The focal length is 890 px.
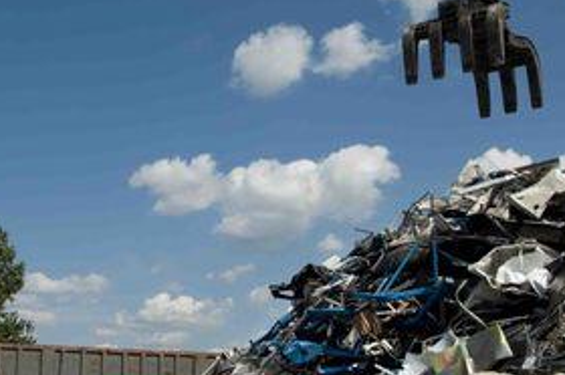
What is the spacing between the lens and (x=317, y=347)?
30.7ft

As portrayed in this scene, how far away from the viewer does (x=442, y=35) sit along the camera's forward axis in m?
8.57

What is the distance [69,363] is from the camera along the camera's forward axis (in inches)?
650

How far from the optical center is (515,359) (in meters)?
6.87

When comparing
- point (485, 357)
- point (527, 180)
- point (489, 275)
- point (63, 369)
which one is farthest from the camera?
point (63, 369)

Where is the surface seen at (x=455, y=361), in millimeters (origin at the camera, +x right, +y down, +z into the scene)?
(1301, 1323, 6854)

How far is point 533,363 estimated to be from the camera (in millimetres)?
6595

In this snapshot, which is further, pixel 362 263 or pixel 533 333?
pixel 362 263

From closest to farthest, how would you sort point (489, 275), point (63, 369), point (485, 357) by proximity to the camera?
point (485, 357)
point (489, 275)
point (63, 369)

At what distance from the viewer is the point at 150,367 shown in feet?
56.2

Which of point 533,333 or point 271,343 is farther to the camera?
point 271,343

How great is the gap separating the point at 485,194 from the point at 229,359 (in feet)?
14.0

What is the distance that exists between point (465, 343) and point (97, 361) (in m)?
11.1

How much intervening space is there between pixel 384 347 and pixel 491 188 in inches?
103

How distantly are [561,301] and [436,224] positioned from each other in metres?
2.50

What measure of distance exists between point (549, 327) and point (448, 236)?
2398 millimetres

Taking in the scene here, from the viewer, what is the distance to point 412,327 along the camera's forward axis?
8.84 metres

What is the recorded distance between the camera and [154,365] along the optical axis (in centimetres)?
1721

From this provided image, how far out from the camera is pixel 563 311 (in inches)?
288

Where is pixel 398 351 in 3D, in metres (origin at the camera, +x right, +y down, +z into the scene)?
(1.12, 1.60, 8.75)

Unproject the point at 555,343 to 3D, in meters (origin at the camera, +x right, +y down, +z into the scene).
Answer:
(2.06, 1.18, 6.90)

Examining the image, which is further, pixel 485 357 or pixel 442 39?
pixel 442 39

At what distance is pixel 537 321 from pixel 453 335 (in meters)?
0.74
